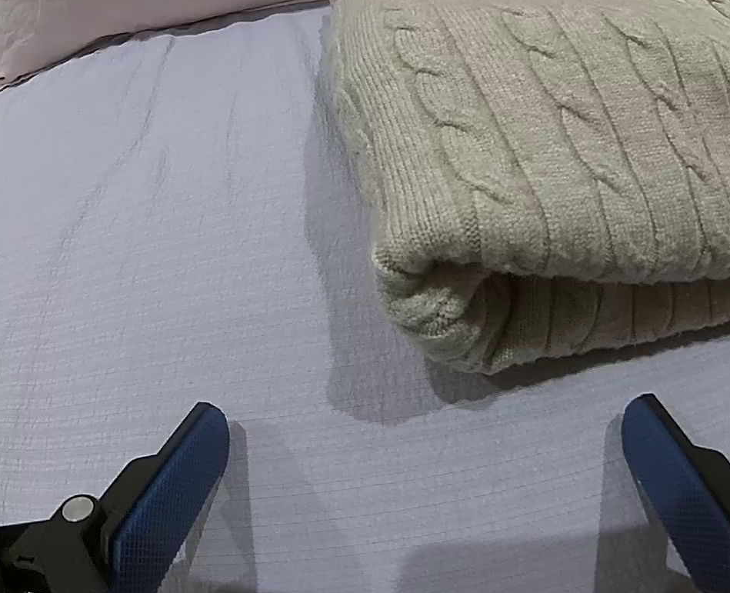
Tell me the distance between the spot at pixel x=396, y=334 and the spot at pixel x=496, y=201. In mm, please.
61

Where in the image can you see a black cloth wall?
no black cloth wall in view

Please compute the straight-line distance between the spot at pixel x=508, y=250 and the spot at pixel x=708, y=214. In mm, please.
53

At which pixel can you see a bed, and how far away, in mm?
x=82, y=271, 157 millimeters

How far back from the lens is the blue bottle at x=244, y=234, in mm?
can't see any blue bottle

